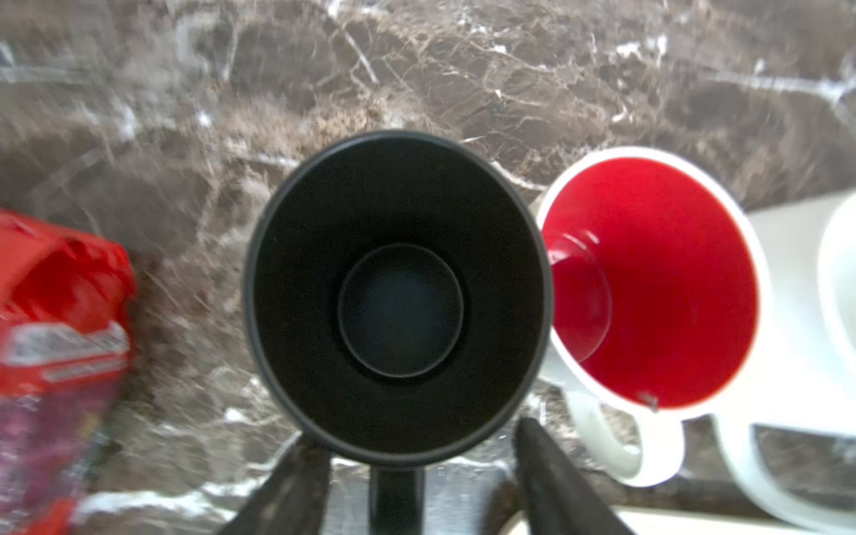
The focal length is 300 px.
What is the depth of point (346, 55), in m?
0.20
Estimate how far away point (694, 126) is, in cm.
21.0
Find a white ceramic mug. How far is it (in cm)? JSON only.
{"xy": [661, 279], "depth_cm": 13.2}
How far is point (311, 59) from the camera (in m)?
0.20
